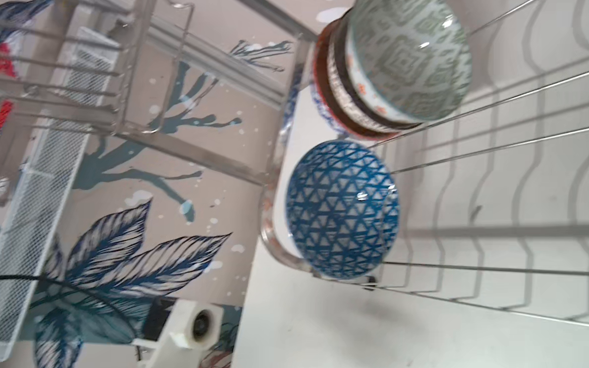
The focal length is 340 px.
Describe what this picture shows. It shows patterned bowls in a wire rack by a white surface, with a wall decorated with leaves and branches and a white device near the bottom.
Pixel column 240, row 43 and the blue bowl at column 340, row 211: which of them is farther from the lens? Depth comparison of pixel column 240, row 43 and the blue bowl at column 340, row 211: the farther is pixel column 240, row 43.
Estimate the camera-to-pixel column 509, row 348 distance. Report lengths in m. The range from the camera to pixel column 509, row 348 is 0.225 meters.
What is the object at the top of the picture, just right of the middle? It is a stack of patterned bowls.
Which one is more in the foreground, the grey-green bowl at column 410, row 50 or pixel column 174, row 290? Comparing the grey-green bowl at column 410, row 50 and pixel column 174, row 290, the smaller distance from the camera belongs to the grey-green bowl at column 410, row 50.
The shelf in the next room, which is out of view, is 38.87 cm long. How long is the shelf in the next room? 38.87 cm
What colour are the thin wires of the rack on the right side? The wires are silver-grey.
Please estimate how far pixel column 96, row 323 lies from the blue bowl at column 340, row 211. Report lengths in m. Between pixel column 96, row 323 and the blue bowl at column 340, row 211, the distance is 0.518 meters.
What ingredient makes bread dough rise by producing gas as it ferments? Yeast
